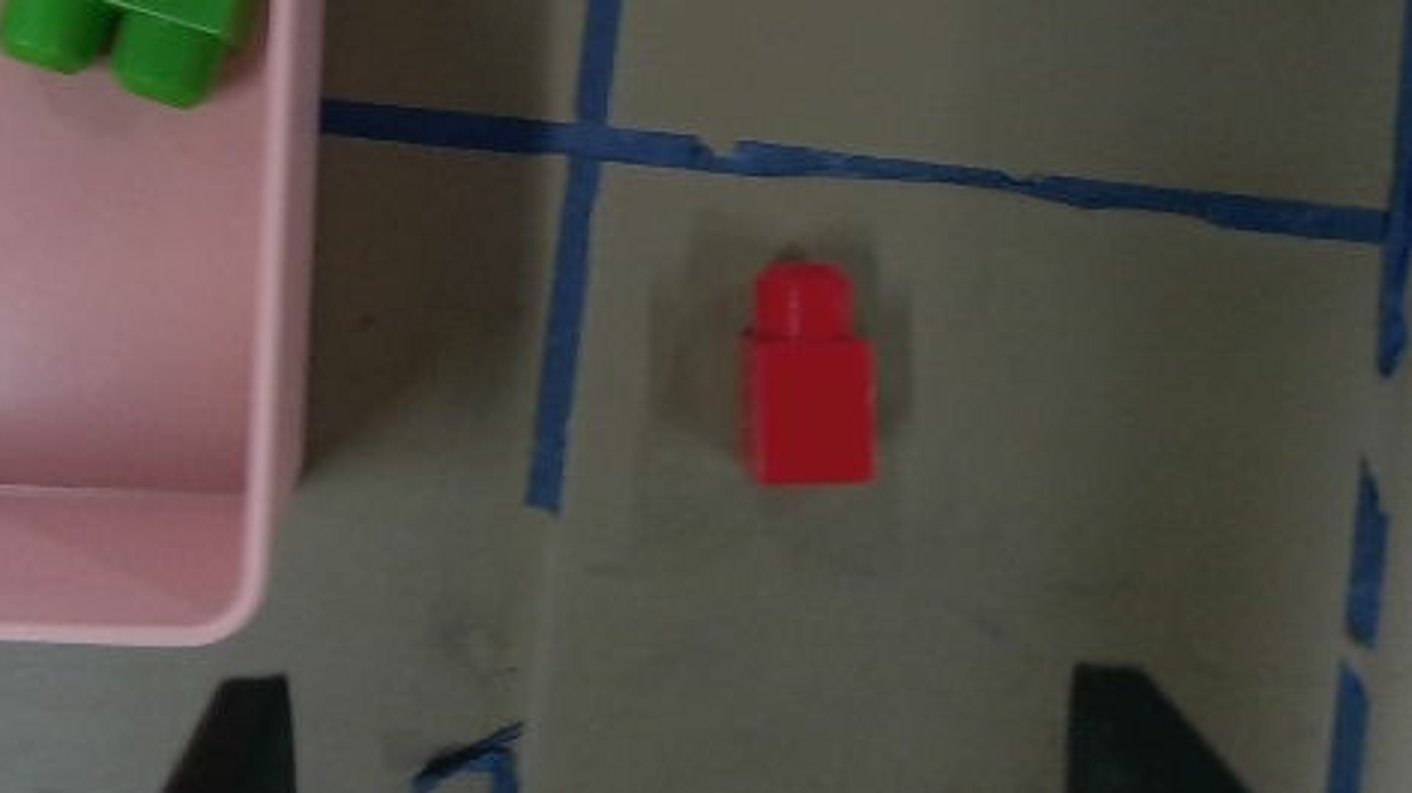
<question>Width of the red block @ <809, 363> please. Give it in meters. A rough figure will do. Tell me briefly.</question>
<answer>The true width of the red block @ <809, 363> is 0.03 m.</answer>
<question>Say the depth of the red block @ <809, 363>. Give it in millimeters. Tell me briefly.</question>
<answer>The red block @ <809, 363> has a depth from the camera of 361 mm.</answer>
